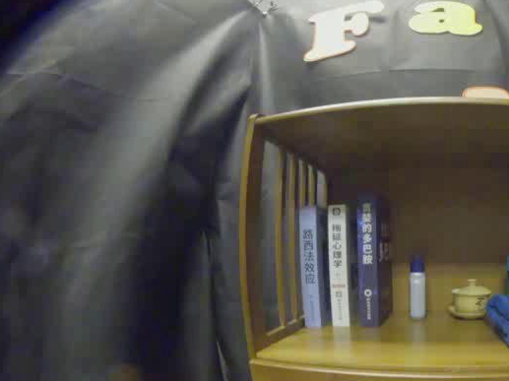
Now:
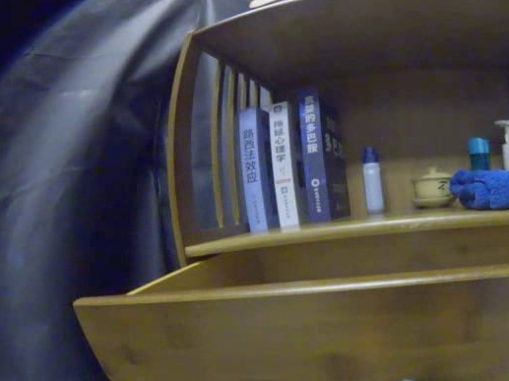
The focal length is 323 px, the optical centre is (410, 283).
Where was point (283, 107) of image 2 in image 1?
[341, 210]
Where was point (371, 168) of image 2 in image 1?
[417, 278]
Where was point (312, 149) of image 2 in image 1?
[367, 260]
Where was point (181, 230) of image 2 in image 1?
[252, 335]
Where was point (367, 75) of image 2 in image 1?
[420, 170]
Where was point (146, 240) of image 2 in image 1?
[196, 301]
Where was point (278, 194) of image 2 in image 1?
[332, 297]
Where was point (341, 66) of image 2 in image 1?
[396, 161]
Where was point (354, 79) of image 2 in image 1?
[407, 173]
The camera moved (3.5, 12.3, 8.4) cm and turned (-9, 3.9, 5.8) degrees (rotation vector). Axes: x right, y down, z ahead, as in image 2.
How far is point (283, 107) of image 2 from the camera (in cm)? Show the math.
Same point in image 1: (341, 210)
Lens distortion: too large to triangulate
Depth ~ 44.5 cm
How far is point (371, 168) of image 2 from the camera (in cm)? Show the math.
Same point in image 1: (417, 278)
Lens distortion: too large to triangulate
Depth ~ 54.8 cm
